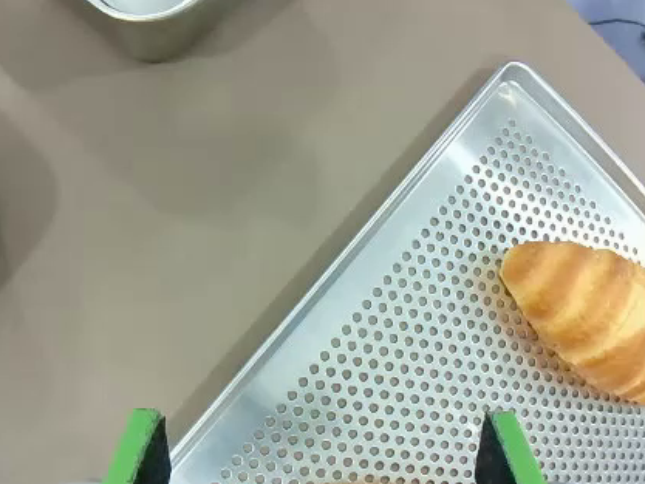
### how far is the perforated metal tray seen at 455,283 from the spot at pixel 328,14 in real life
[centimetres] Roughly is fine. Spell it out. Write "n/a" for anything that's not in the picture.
Sixteen centimetres

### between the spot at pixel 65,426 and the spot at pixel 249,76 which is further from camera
The spot at pixel 249,76

